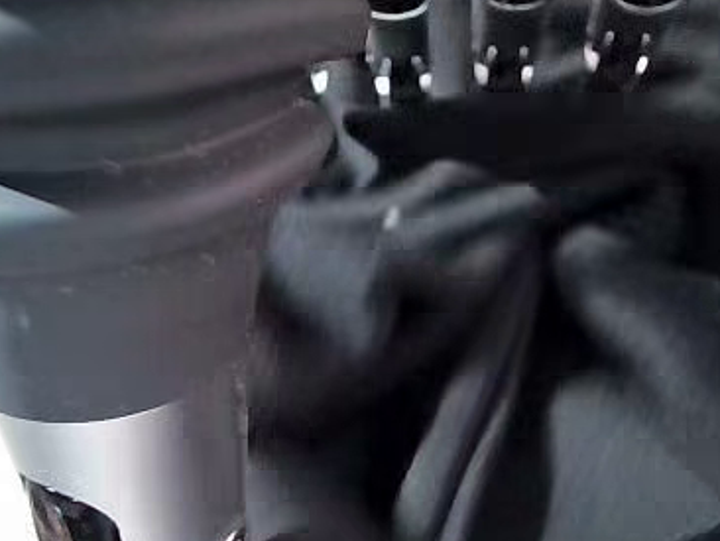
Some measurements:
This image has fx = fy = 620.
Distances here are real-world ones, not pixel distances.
* **the spot at pixel 457,471 distance from the spot at pixel 117,447:** 0.063 m
* **less depth (the spot at pixel 58,52 vs the spot at pixel 117,447):** The spot at pixel 58,52
* **depth to the spot at pixel 142,254:** 0.049 m
* **the spot at pixel 457,471 depth estimate:** 0.105 m
* **distance camera to the spot at pixel 148,410:** 0.059 m
* **distance from the spot at pixel 231,443 to the spot at pixel 122,461:** 0.011 m
